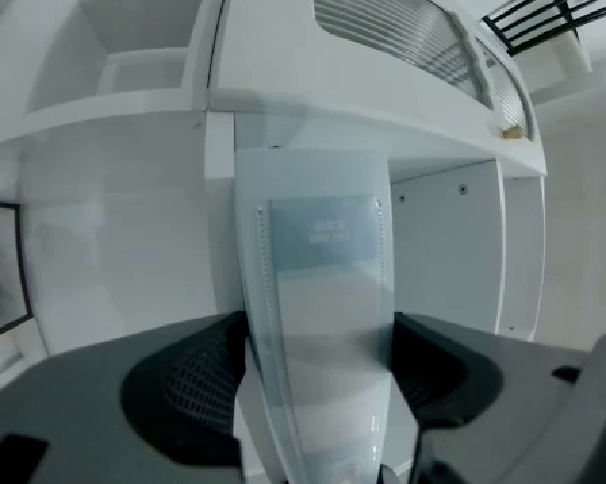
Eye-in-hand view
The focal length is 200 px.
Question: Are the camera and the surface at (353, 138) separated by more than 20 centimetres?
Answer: No.

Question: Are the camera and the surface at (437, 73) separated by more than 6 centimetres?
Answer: Yes.

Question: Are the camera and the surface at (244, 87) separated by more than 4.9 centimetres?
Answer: Yes.

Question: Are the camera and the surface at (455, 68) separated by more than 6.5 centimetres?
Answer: Yes.

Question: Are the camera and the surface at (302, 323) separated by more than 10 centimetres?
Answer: No.

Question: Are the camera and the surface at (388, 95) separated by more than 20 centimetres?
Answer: No.

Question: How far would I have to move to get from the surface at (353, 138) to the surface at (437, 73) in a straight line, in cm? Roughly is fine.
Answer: 13

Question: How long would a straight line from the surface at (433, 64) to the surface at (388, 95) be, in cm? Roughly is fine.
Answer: 11

